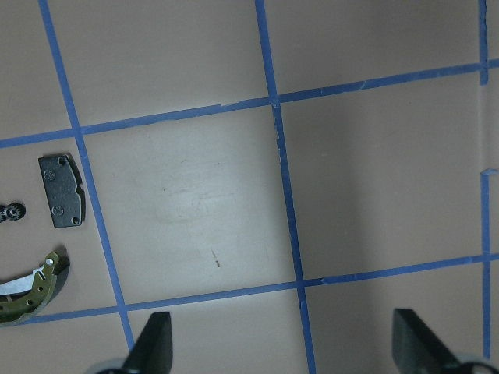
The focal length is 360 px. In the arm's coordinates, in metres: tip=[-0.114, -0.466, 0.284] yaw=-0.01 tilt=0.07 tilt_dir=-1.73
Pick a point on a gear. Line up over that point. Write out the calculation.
Gear: at (14, 210)
Going straight down, the gripper lands at: (265, 192)
Gap right in the picture ≈ -0.313 m
Gap up in the picture ≈ -0.015 m
Picture right, in the arm's axes = (cos(yaw), sin(yaw)) = (cos(-0.01), sin(-0.01)) = (1.000, -0.010)
Picture up, in the arm's axes = (-sin(yaw), cos(yaw)) = (0.010, 1.000)
Move = gap right * picture right + gap up * picture up = -0.313 * (1.000, -0.010) + (-0.015) * (0.010, 1.000) = (-0.313, -0.012) m
New position = tip + move = (-0.114, -0.466) + (-0.313, -0.012) = (-0.427, -0.478) m
Distance to move = sqrt((-0.313)^2 + (-0.012)^2) = 0.313 m
Lined up before the move (within 0.02 m)? 0.313 >= 0.02, so no
